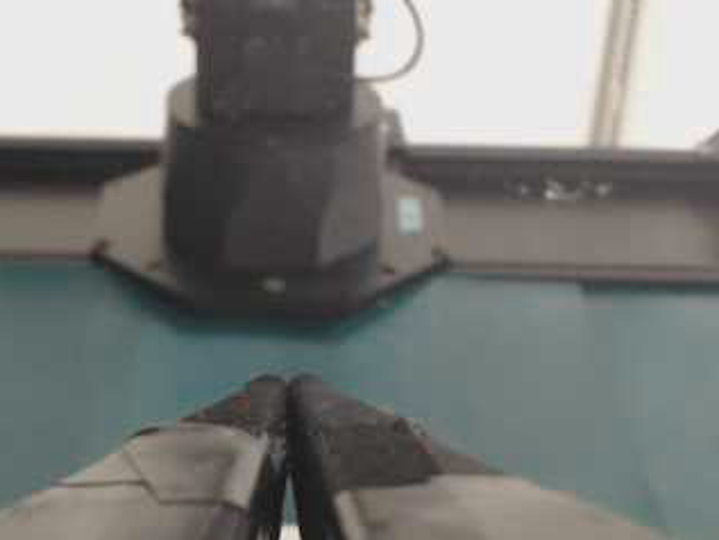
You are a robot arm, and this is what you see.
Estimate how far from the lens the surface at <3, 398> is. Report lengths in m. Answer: The surface at <3, 398> sits about 0.737 m away.
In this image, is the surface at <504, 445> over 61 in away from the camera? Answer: No.
